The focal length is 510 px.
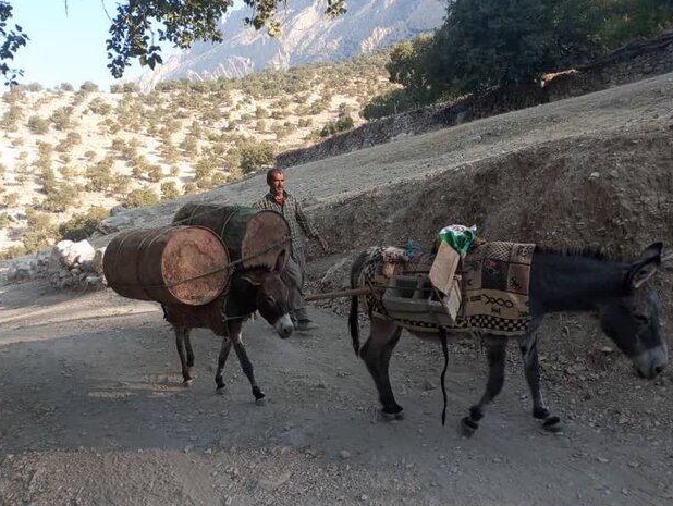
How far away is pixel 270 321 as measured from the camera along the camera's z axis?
5069 millimetres

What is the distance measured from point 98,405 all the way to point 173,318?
3.95ft

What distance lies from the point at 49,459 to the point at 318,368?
2.71m

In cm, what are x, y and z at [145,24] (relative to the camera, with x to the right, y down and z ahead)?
(-237, -283, 644)

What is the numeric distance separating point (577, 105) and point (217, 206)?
38.1ft

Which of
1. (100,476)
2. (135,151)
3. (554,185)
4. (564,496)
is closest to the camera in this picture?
(564,496)

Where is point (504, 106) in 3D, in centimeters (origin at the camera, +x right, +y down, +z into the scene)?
(775, -676, 2338)

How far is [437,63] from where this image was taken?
24813 millimetres

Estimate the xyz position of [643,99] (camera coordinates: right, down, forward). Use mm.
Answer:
(6836, -3421, 11253)

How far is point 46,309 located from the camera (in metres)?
11.2

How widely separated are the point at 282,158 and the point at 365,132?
7.64 meters

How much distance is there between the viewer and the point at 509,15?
22547 mm

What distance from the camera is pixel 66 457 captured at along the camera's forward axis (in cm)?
451

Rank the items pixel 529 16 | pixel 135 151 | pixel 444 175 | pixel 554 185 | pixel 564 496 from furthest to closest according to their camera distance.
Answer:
pixel 135 151, pixel 529 16, pixel 444 175, pixel 554 185, pixel 564 496

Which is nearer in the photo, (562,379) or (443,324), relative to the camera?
(443,324)

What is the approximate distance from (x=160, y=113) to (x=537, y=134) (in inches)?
2134

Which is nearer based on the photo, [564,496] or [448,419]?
[564,496]

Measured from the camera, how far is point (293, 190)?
1673 centimetres

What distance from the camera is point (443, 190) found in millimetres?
7847

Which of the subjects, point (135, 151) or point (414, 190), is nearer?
point (414, 190)

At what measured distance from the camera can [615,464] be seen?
11.9 ft

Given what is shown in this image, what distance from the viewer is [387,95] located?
39624mm

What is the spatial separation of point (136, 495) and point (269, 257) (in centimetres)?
239
